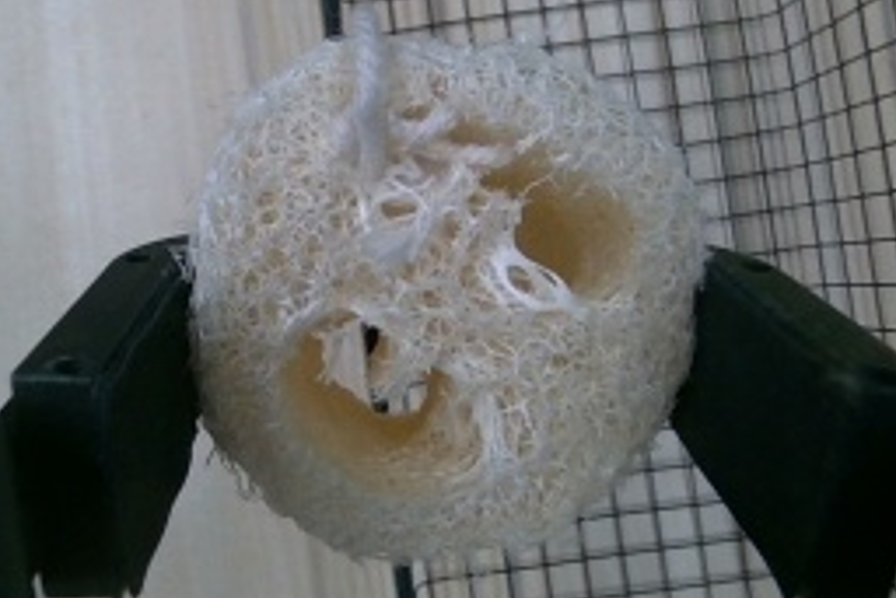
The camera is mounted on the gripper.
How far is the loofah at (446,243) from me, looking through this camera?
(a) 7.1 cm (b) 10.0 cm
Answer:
a
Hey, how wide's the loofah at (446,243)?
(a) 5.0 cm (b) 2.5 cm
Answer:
a
